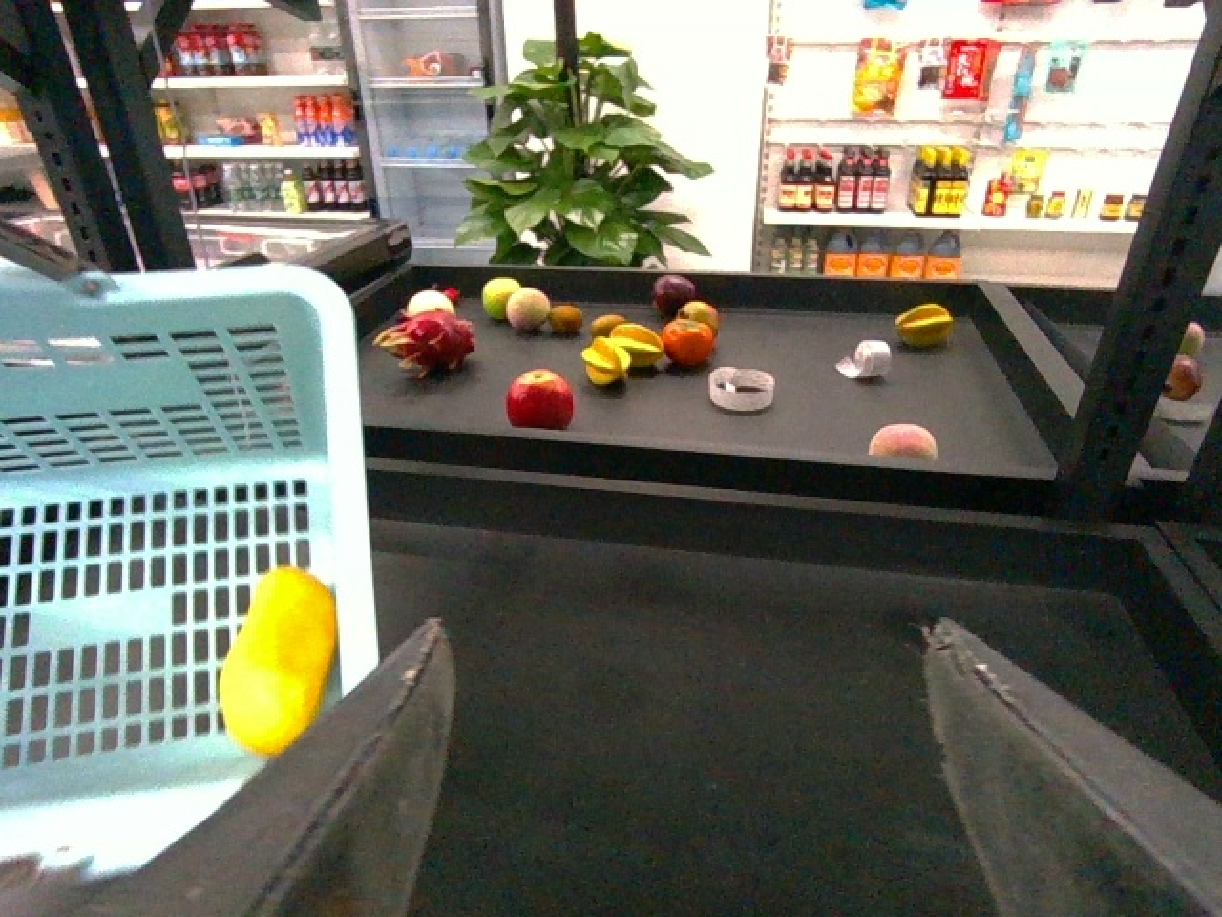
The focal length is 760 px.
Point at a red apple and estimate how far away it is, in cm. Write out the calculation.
Pixel: (541, 400)
Endpoints: (506, 399), (573, 399)
Apparent span = 573 - 506 = 67 px
Physical span: about 9.3 cm
Depth = focal length * physical span / apparent span = 760 * 9.3 / 67 = 105.5 cm
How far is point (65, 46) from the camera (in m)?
0.772
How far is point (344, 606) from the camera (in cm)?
35.2
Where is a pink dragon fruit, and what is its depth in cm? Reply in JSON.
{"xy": [428, 342], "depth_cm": 123.3}
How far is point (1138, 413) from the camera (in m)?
0.711
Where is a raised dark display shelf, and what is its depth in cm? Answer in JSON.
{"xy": [800, 411], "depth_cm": 114.1}
